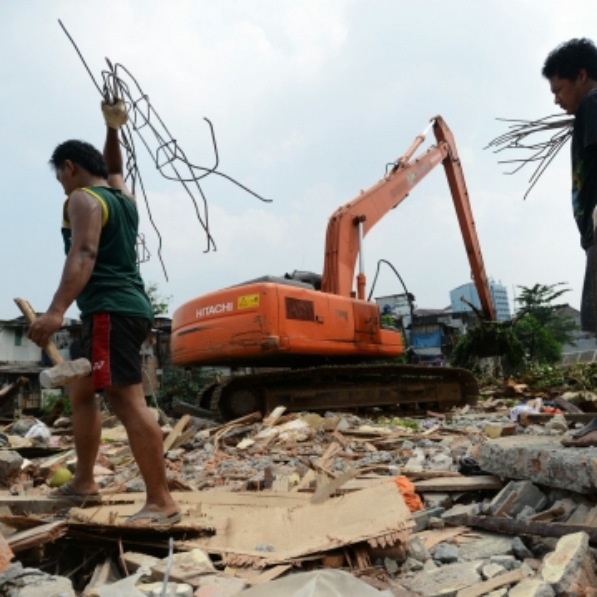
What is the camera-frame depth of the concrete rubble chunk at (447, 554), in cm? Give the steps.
Opposite edges: (431, 553), (459, 553)
Actual size parallel to the image plane: about 10.5 cm
Size in the image = 459 - 431 = 28 px
Focal length: about 560 px
Distance from the camera = focal length * actual size / size in the image = 560 * 10.5 / 28 = 210.0 cm
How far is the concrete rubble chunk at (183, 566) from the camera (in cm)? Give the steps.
Opposite edges: (151, 576), (209, 557)
Actual size parallel to the image plane: about 21.4 cm
Size in the image = sqrt((209 - 151)^2 + (576 - 557)^2) = 61 px
Distance from the camera = focal length * actual size / size in the image = 560 * 21.4 / 61 = 196.5 cm
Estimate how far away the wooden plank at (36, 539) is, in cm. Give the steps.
Opposite edges: (8, 545), (67, 526)
Actual size parallel to the image plane: about 23.6 cm
Size in the image = sqrt((67 - 8)^2 + (545 - 526)^2) = 62 px
Distance from the camera = focal length * actual size / size in the image = 560 * 23.6 / 62 = 213.2 cm
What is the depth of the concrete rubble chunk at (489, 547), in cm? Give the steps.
Opposite edges: (458, 548), (512, 541)
Actual size parallel to the image plane: about 20.7 cm
Size in the image = sqrt((512 - 458)^2 + (548 - 541)^2) = 54 px
Distance from the camera = focal length * actual size / size in the image = 560 * 20.7 / 54 = 214.7 cm
